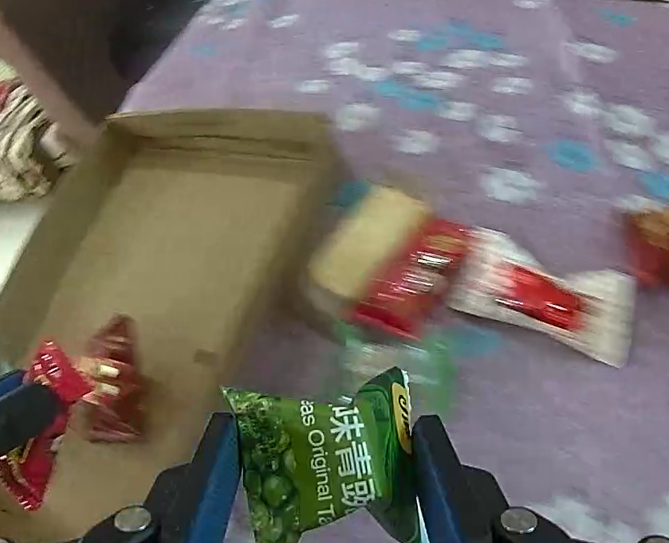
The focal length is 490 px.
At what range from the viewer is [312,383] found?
8.91 inches

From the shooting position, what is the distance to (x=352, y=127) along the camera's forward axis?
0.298 meters

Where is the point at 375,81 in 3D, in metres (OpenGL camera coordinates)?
(0.028, 0.128, -0.312)

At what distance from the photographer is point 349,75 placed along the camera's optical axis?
1.073ft

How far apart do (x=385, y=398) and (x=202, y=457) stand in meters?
0.046

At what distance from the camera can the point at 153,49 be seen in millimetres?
1163

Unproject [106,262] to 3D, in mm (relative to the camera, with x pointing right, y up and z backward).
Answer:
(-158, 8, -315)

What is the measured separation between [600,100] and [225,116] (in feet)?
0.743

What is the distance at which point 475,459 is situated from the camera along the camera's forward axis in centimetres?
18.4

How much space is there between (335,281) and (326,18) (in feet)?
0.871

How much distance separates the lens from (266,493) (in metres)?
0.106

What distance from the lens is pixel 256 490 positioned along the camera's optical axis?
106 millimetres

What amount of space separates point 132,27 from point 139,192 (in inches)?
41.90

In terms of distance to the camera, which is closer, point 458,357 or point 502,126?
point 458,357

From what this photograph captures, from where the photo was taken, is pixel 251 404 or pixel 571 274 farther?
pixel 571 274

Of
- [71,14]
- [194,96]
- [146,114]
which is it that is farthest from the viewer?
[71,14]

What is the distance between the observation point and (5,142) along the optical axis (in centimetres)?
148.6

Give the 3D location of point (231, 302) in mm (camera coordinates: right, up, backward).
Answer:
(-56, -16, -262)

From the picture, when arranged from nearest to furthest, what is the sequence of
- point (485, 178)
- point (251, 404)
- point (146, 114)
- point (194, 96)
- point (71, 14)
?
point (251, 404) → point (485, 178) → point (146, 114) → point (194, 96) → point (71, 14)

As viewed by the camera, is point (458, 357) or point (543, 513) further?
point (458, 357)

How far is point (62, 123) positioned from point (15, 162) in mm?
395

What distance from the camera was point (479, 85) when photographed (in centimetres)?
27.8

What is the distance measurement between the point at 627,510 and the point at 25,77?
4.799ft
